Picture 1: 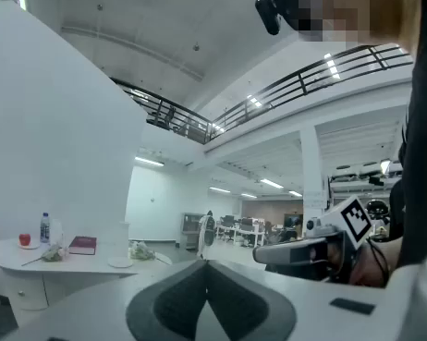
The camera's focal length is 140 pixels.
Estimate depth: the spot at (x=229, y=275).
Around 7cm.
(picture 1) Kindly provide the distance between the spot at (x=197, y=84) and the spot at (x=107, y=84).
Around 411cm.
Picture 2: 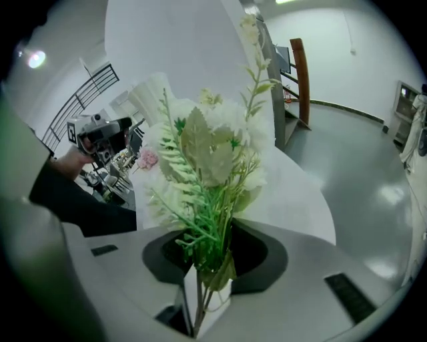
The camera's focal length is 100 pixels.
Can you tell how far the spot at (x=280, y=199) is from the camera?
Around 16cm.
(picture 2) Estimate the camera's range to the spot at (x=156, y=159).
Around 49cm.
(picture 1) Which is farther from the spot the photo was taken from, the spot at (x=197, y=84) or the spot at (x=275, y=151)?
The spot at (x=197, y=84).
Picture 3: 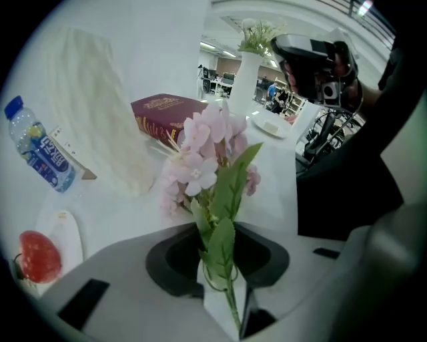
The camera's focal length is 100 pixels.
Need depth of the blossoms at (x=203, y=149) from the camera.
Around 8cm.
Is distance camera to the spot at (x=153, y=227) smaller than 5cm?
No.
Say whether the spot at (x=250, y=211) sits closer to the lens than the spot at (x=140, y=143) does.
No.
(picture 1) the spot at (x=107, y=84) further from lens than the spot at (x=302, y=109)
No.
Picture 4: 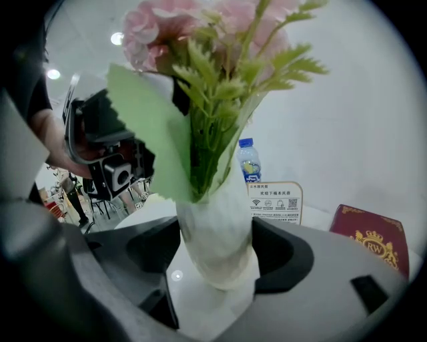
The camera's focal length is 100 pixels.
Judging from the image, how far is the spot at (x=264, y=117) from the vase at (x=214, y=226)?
Around 39cm.
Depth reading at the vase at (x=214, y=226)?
Around 6cm.
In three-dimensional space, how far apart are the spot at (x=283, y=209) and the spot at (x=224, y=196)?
Around 19cm.
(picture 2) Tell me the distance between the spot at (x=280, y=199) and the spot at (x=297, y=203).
Around 3cm.
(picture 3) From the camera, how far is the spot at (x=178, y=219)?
Around 12cm.
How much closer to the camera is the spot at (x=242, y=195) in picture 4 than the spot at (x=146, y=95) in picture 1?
329cm.
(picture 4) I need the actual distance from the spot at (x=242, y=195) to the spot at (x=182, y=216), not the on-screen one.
Around 5cm.
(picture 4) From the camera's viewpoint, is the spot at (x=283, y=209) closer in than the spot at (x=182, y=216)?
No.
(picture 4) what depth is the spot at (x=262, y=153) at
Around 37cm.
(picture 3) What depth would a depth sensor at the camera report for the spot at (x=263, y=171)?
Around 20cm.
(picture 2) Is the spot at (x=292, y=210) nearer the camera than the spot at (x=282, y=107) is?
Yes.
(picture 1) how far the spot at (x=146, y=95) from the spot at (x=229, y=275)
Around 430cm.
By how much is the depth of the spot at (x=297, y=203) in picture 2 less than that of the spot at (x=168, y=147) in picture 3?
5cm.
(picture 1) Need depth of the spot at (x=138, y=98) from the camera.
Around 323cm.
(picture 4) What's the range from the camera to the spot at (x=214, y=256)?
Around 7cm.
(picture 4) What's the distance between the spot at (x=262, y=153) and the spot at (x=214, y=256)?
Around 38cm.
